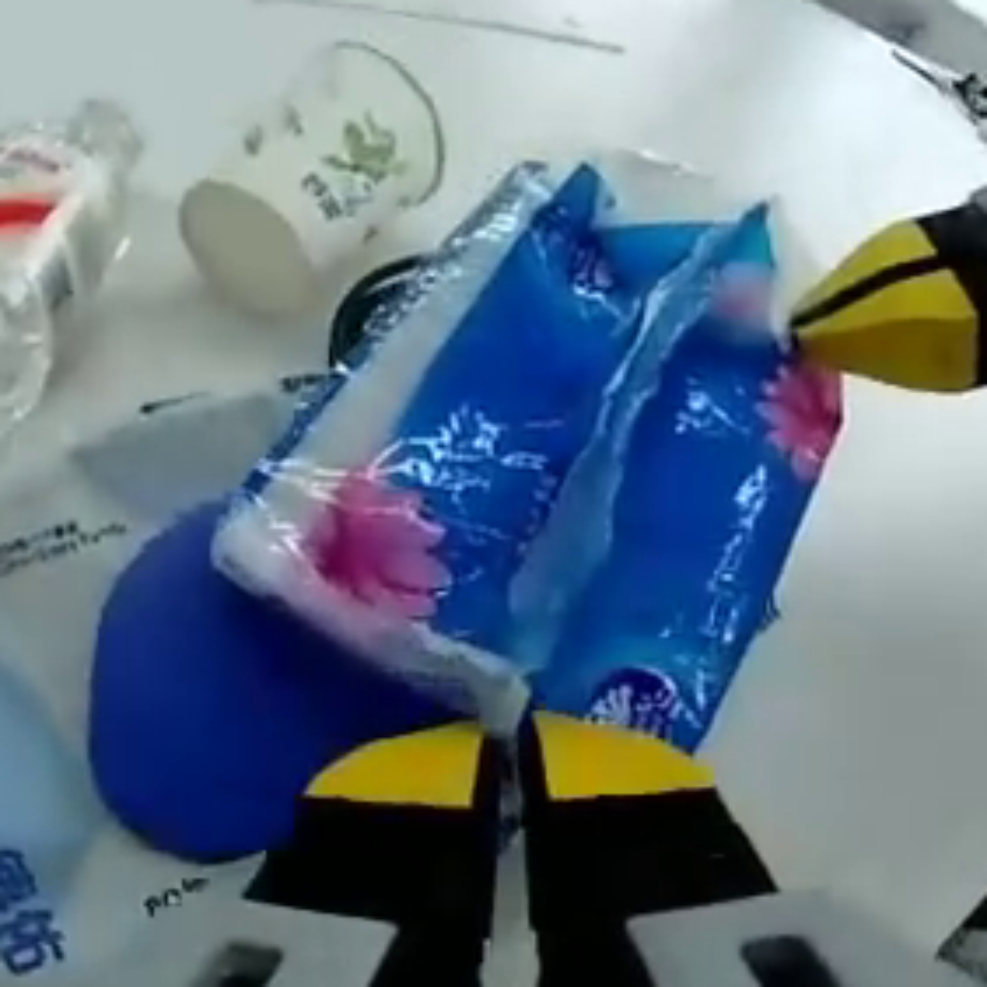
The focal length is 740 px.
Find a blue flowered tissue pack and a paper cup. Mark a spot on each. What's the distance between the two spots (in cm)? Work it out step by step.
Blue flowered tissue pack: at (540, 498), depth ≈ 14.1 cm
Paper cup: at (344, 155), depth ≈ 21.9 cm
Offset in the image plane ≈ 11.2 cm
Depth offset = 21.9 − 14.1 = 7.8 cm
Total distance = √(offset in the image plane² + depth offset²) = √(11.2² + 7.8²) = 13.6 cm
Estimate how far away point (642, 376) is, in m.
0.155
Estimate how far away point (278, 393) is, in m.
0.175
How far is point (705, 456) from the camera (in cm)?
16.4
